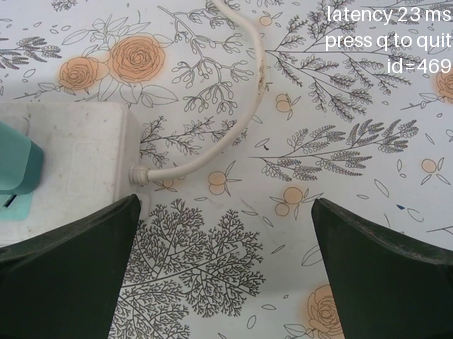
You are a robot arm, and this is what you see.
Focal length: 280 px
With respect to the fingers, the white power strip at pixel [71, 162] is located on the left.
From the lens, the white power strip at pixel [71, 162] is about 14.4 centimetres away.
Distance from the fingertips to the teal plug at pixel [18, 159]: 9.9 centimetres.
